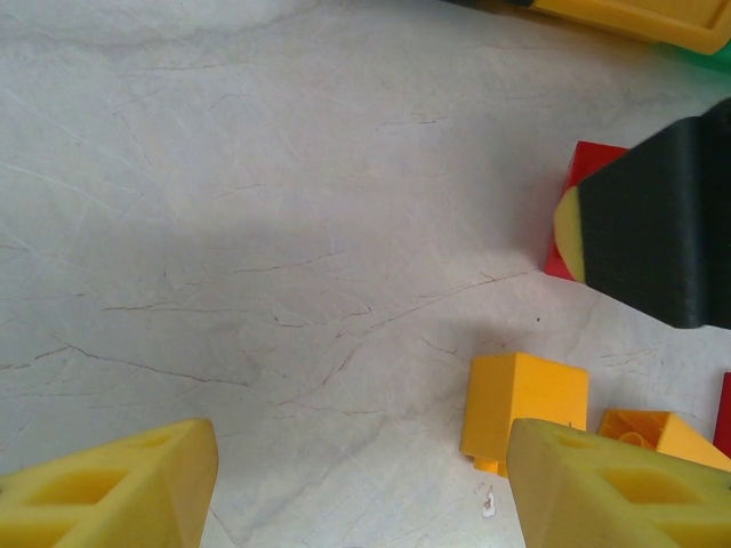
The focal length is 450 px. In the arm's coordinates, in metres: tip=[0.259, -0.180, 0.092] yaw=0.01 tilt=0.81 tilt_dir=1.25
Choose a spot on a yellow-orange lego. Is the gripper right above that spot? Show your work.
Yellow-orange lego: pixel (516, 385)
Going straight down, the gripper lands at: (295, 433)
Error right in the picture ≈ 0.072 m
Error up in the picture ≈ 0.015 m
Picture right, in the arm's axes = (cos(yaw), sin(yaw)) = (cos(0.01), sin(0.01)) = (1.000, 0.010)
Picture up, in the arm's axes = (-sin(yaw), cos(yaw)) = (-0.010, 1.000)
Move = error right × picture right + error up × picture up = 0.072 × (1.000, 0.010) + 0.015 × (-0.010, 1.000) = (0.072, 0.016) m
New position = tip + move = (0.259, -0.180) + (0.072, 0.016) = (0.331, -0.164) m
Distance to move = √(0.072² + 0.016²) = 0.074 m
Lined up (within 0.02 m)? 0.074 ≥ 0.02, so no
